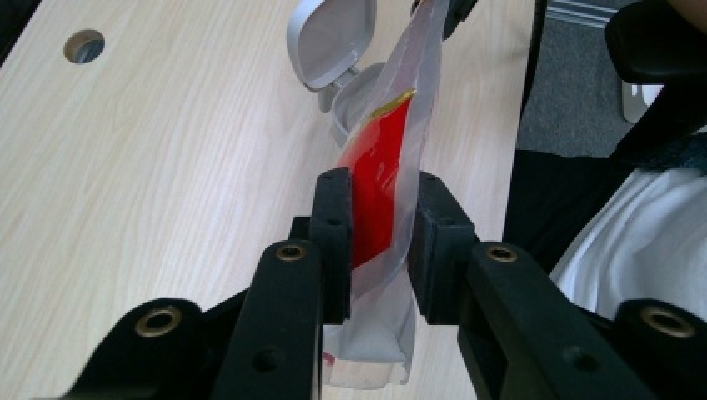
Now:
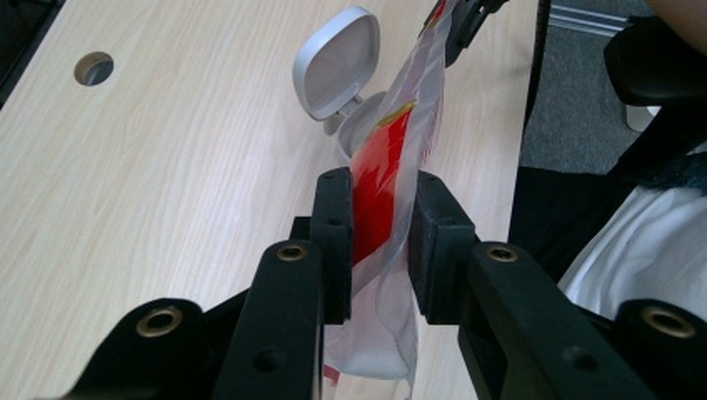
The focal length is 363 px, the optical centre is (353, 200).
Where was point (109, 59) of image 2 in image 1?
[100, 37]
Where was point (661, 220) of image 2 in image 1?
[659, 200]
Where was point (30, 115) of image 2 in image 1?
[18, 93]
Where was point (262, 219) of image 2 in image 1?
[256, 197]
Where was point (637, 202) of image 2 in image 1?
[636, 183]
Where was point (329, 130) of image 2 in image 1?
[324, 105]
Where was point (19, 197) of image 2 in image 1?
[6, 175]
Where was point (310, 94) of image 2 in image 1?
[306, 63]
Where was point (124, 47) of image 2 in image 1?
[116, 25]
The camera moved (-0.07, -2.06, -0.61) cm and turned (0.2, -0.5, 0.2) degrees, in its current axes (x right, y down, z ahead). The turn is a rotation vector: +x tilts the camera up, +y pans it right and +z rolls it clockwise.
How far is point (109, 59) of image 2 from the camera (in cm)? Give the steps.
Match in image 1: (100, 37)
Lens distortion: small
Corrected for the turn = (100, 37) rotated by (-0.2, 0.5, -0.2) degrees = (105, 40)
Parallax in y = 40 - 59 = -19 px
Pixels from centre = 40 - 200 = -160 px
Depth = (focal length × move down - pixels from centre × move ahead) / parallax = (363 × (-2.06) - (-160) × (-0.61)) / (-19) = (-747.78 - 97.6) / (-19) = -845.38 / (-19) = 44.5 cm
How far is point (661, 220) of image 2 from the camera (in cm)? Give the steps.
Match in image 1: (659, 200)
Lens distortion: small
Corrected for the turn = (659, 200) rotated by (-0.2, 0.5, -0.2) degrees = (664, 200)
Parallax in y = 200 - 220 = -20 px
Pixels from centre = 200 - 200 = 0 px
Depth = (focal length × move down - pixels from centre × move ahead) / parallax = (363 × (-2.06) - 0 × (-0.61)) / (-20) = (-747.78 - 0) / (-20) = -747.78 / (-20) = 37.4 cm
